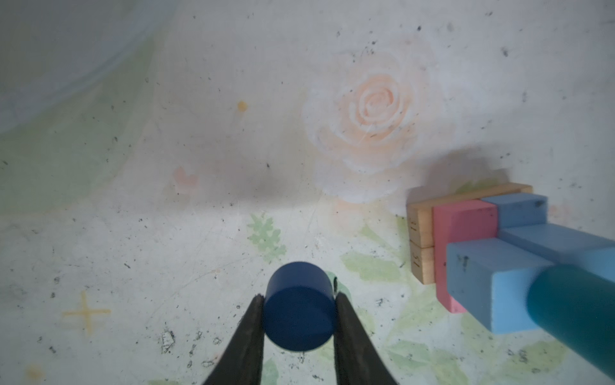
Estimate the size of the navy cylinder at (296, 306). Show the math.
True size ≈ 2.8 cm
Endpoints: (263, 306), (335, 306)
Apparent size = 335 − 263 = 72 px
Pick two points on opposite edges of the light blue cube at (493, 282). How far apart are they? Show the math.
True size ≈ 4.2 cm
Endpoints: (482, 324), (504, 241)
Apparent size = √((504 − 482)² + (324 − 241)²) = 86 px
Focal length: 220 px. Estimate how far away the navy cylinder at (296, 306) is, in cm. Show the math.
Distance from the camera = focal length × true size ÷ apparent size = 220 × 2.8 ÷ 72 = 8.6 cm
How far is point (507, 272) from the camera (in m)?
0.095
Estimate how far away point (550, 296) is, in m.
0.089
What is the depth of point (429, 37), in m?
0.136
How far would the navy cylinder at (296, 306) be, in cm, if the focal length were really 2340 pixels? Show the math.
Distance from the camera = focal length × true size ÷ apparent size = 2340 × 2.8 ÷ 72 = 91.0 cm
